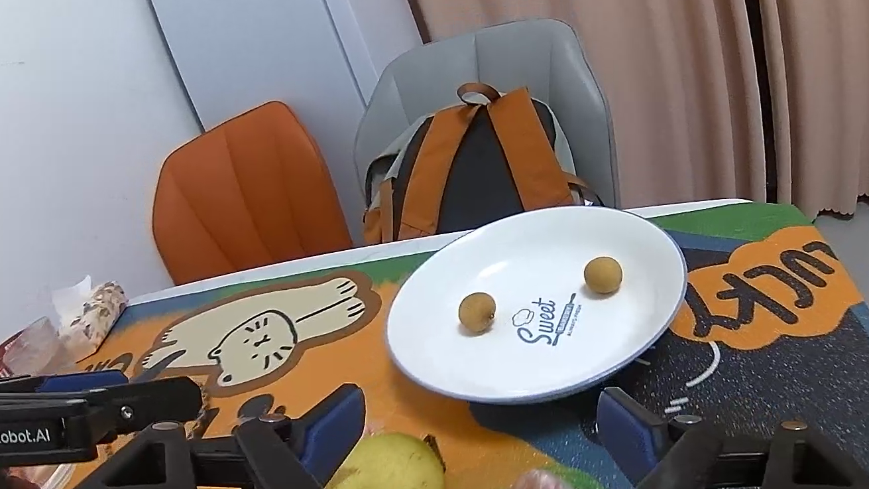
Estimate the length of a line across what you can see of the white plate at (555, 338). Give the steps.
Actual size ≈ 19.7 cm
Opposite edges: (388, 346), (685, 266)
Size in pixels = √((685 − 388)² + (346 − 266)²) = 308 px
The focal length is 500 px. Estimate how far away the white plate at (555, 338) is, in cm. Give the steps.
Distance from the camera = focal length × actual size ÷ size in pixels = 500 × 19.7 ÷ 308 = 32.0 cm
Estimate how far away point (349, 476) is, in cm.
20.7
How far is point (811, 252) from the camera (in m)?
0.317
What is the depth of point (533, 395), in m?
0.245
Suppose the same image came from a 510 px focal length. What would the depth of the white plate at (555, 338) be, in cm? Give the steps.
Distance from the camera = focal length × actual size ÷ size in pixels = 510 × 19.7 ÷ 308 = 32.6 cm
